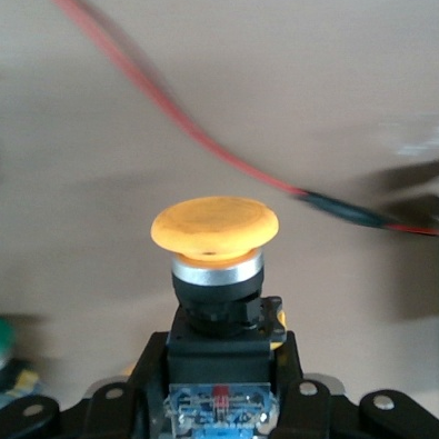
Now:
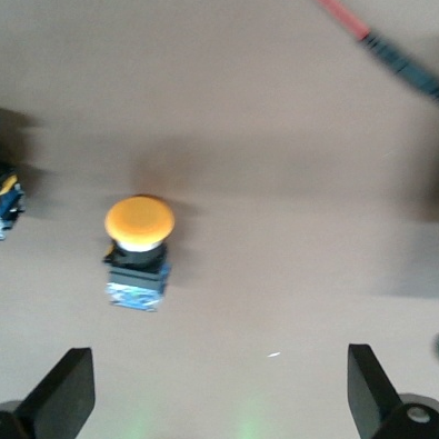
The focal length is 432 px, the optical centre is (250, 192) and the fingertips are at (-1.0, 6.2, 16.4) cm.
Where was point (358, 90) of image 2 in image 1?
[304, 232]
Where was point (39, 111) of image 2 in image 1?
[45, 310]
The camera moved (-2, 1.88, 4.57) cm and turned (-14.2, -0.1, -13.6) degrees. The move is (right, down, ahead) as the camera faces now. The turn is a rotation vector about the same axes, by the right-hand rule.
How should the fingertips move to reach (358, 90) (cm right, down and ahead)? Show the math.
In image 1: (304, 232)
Lens distortion: small
Corrected for the turn = (304, 232) rotated by (14.2, 0.1, 13.6) degrees = (307, 137)
Shift in x = 307 - 358 = -51 px
Pixels from centre = 307 - 250 = 57 px
Depth = (focal length × move right - pixels from centre × move ahead) / shift = (432 × (-2) - 57 × 4.57) / (-51) = (-864 - 260.49) / (-51) = -1124.49 / (-51) = 22.0 cm
Right of the camera = (x - centre x) × depth / focal length = (358 - 250) × 22.0 / 432 = 5.5 cm
Down from the camera = (y - centre y) × depth / focal length = (90 - 192) × 22.0 / 432 = -5.2 cm
From the fingertips = (right, down, depth) - fingertips = (5.5, -5.2, 22.0) - (-1.0, 6.2, 16.4) = (6.5, -11.4, 5.6) cm
Is that point where the fingertips would close? no
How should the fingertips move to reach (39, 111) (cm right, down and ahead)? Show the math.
In image 1: (45, 310)
Lens distortion: small
Corrected for the turn = (45, 310) rotated by (14.2, 0.1, 13.6) degrees = (41, 151)
Shift in y = 151 - 111 = 40 px
Pixels from centre = 151 - 192 = -41 px
Depth = (focal length × move down - pixels from centre × move ahead) / shift = (432 × 1.88 - (-41) × 4.57) / 40 = (812.16 - (-187.37)) / 40 = 999.53 / 40 = 25.0 cm
Right of the camera = (x - centre x) × depth / focal length = (39 - 250) × 25.0 / 432 = -12.2 cm
Down from the camera = (y - centre y) × depth / focal length = (111 - 192) × 25.0 / 432 = -4.7 cm
From the fingertips = (right, down, depth) - fingertips = (-12.2, -4.7, 25.0) - (-1.0, 6.2, 16.4) = (-11.2, -10.9, 8.6) cm
Is that point where the fingertips would close? no
